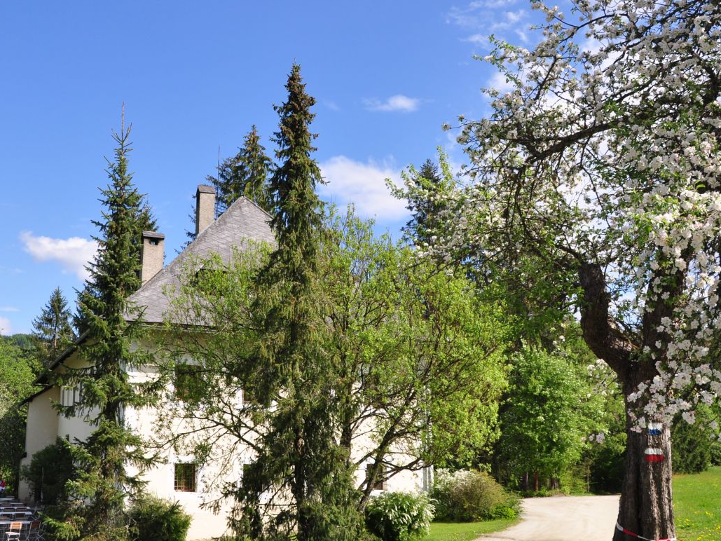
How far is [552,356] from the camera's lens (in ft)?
102

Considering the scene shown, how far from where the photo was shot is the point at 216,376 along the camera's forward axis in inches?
677

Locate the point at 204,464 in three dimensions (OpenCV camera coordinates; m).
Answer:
(-3.91, 4.87, 17.22)

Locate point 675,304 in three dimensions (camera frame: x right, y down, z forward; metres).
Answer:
(3.42, 0.37, 8.00)

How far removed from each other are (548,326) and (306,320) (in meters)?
6.10

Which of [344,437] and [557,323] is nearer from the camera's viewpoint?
[557,323]

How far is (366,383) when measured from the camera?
55.9 feet

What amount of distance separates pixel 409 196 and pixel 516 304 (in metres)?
10.1

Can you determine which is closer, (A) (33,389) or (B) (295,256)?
(B) (295,256)

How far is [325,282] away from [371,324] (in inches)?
63.6

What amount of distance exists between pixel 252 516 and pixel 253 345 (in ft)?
12.0

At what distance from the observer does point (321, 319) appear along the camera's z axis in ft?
51.2

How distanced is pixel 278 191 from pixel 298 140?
1273 mm

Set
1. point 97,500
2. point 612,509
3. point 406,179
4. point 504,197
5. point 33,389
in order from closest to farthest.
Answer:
point 504,197 < point 97,500 < point 406,179 < point 612,509 < point 33,389

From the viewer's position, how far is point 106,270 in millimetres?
14412

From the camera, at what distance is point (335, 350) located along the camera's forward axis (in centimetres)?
1626

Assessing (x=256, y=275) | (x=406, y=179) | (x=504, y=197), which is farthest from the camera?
(x=406, y=179)

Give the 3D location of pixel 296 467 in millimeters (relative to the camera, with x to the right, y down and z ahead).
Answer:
(-1385, 4239, 14971)

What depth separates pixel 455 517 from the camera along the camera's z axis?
23.3 m

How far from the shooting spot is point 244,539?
1548 centimetres

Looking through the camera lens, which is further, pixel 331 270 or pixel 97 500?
pixel 331 270

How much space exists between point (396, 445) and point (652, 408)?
11.9 meters

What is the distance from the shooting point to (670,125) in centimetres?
773
